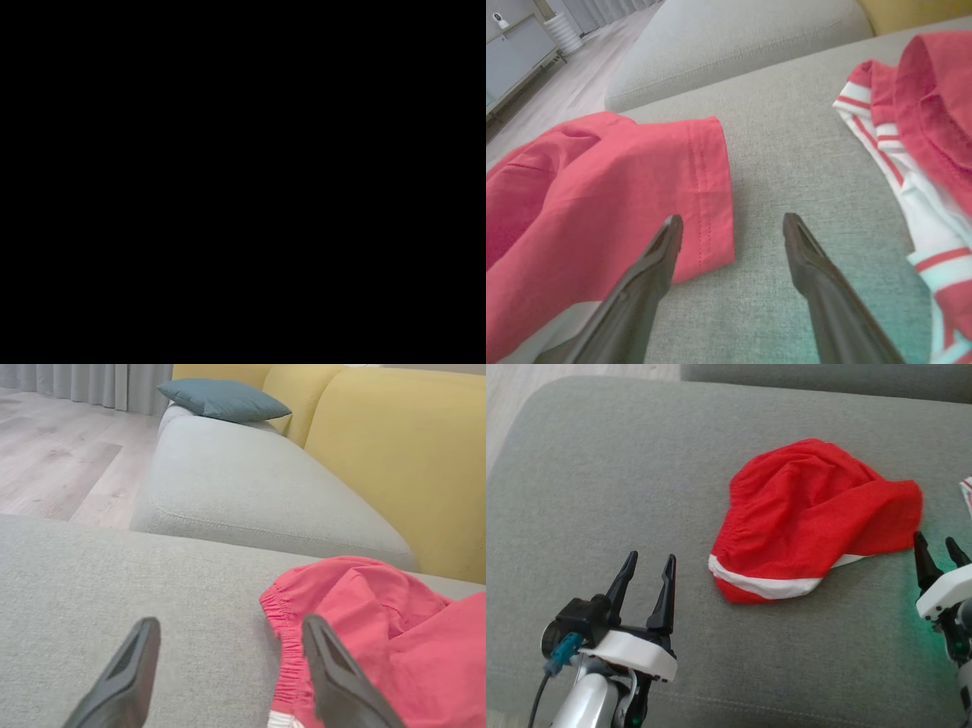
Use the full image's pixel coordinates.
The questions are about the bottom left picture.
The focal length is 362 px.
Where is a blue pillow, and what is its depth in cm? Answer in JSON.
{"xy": [221, 399], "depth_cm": 155.4}
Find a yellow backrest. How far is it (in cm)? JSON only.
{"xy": [458, 462], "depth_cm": 69.6}
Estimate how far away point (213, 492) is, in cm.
67.5
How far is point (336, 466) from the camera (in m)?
1.228
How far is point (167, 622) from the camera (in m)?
0.291
